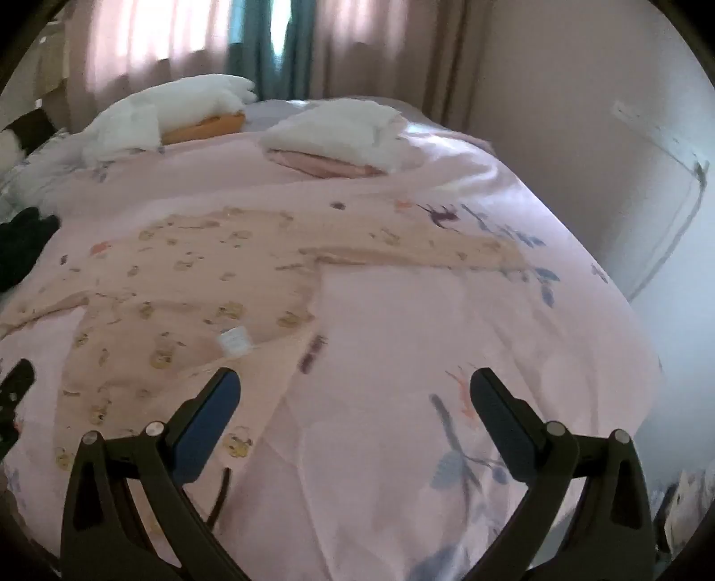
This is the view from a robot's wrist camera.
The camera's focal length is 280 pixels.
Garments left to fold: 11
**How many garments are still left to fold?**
There are 11 garments left to fold.

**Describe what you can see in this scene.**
A peach long-sleeved garment with a small repeating print is spread out on a bed with a pale pink, floral cover. Pillows or folded bedding lie at the far end, in front of closed pink and teal curtains. Two dark gripper fingers reach in from the bottom of the view.

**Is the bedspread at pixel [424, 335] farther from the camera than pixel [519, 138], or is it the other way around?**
pixel [519, 138]

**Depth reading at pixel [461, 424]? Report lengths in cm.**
21.5

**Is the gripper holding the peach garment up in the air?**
No, it's lying on the bed.

